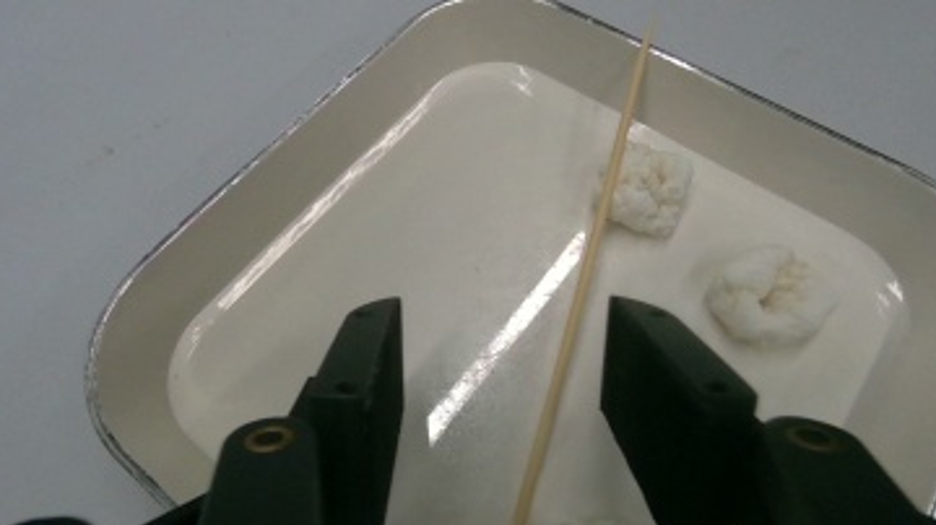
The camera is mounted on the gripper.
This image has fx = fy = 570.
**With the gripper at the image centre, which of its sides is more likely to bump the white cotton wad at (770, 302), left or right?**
right

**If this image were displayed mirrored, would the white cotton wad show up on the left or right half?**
left

